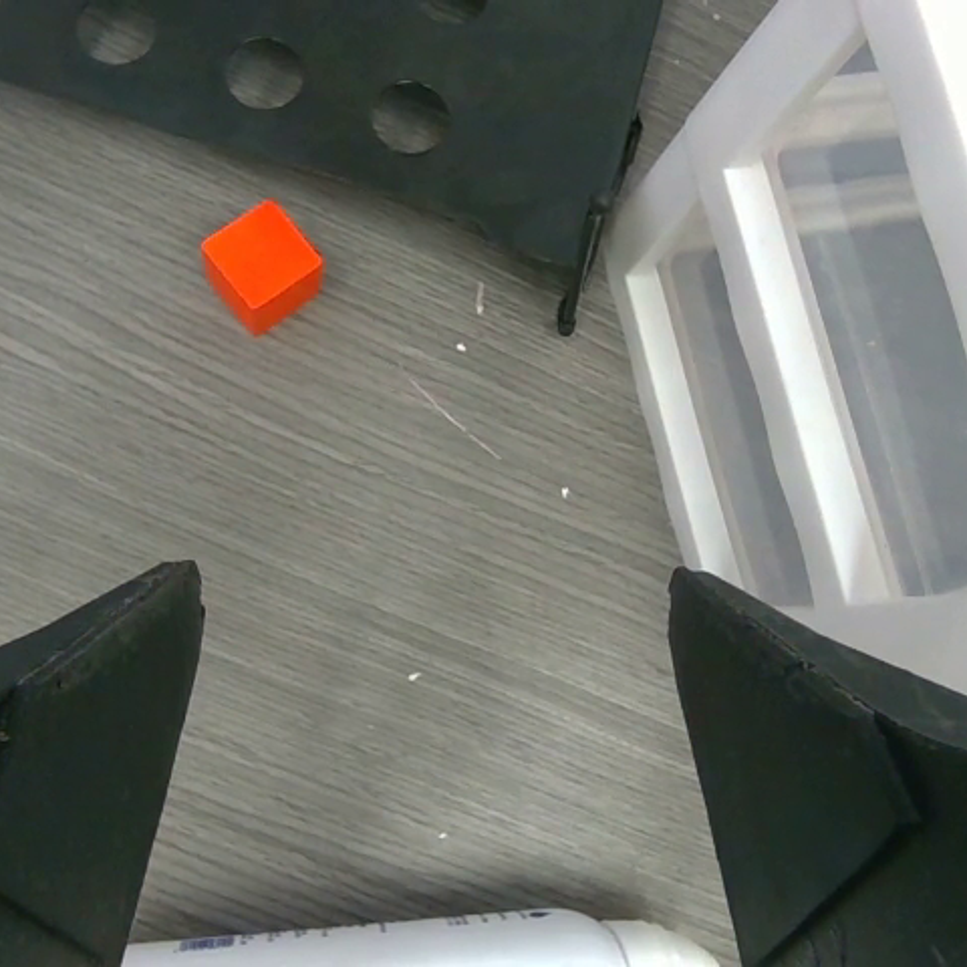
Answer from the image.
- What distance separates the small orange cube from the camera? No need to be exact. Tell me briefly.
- Roughly 24 cm.
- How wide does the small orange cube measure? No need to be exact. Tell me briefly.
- Around 3 cm across.
